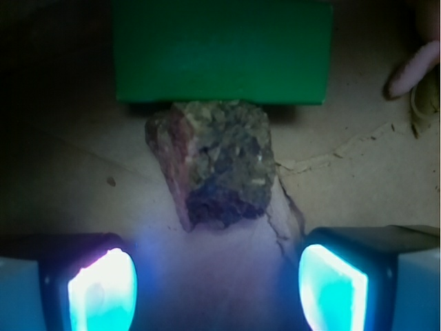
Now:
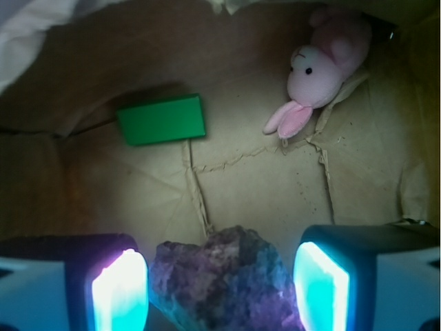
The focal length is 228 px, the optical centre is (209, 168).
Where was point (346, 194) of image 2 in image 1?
out of view
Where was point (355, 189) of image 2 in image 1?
out of view
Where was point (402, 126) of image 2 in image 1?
out of view
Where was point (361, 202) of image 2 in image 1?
out of view
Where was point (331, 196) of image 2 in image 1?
out of view
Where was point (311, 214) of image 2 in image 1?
out of view
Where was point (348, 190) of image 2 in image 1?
out of view
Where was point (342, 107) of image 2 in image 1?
out of view
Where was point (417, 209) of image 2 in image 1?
out of view
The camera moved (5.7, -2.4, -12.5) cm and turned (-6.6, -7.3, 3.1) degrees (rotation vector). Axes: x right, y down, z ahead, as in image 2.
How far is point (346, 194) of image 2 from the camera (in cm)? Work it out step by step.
In image 1: out of view, so can't triangulate
Depth: about 19.0 cm
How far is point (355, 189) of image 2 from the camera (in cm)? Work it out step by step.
In image 1: out of view, so can't triangulate
Depth: about 18.9 cm
